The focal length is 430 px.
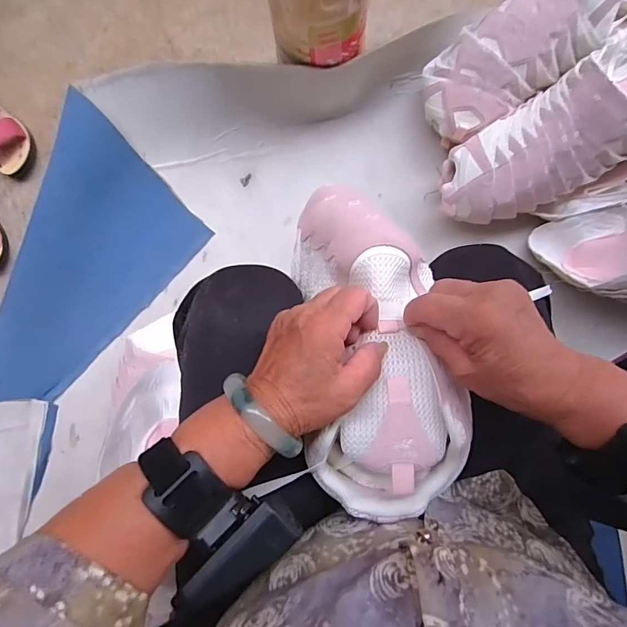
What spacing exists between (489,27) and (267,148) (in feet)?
1.328

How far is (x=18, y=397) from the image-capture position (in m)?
0.764

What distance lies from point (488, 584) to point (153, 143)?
2.675 ft

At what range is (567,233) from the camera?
2.339ft

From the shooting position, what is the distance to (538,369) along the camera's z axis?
247 mm

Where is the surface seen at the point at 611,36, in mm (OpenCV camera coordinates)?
(452, -419, 649)

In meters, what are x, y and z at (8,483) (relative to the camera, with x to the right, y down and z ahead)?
(-0.530, 0.297, 0.753)

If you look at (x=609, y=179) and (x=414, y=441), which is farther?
(x=609, y=179)

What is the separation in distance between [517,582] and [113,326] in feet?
2.520

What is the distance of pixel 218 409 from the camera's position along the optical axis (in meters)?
0.258

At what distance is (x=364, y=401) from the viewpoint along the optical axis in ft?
0.994

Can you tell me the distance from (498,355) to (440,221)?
59.3cm

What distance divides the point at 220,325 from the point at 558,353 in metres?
0.227

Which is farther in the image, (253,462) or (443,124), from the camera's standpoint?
(443,124)

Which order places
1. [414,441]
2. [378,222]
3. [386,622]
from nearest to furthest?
[386,622]
[414,441]
[378,222]

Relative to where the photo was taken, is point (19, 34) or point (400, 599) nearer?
point (400, 599)

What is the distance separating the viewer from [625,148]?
2.057ft

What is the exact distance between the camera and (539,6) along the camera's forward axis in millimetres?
643

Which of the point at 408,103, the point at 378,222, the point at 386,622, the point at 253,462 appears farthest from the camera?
the point at 408,103

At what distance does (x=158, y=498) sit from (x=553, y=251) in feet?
2.428

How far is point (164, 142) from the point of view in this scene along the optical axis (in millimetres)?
784

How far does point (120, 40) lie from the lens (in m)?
0.832

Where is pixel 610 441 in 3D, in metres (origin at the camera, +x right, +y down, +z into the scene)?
(0.171, 0.074, 0.243)
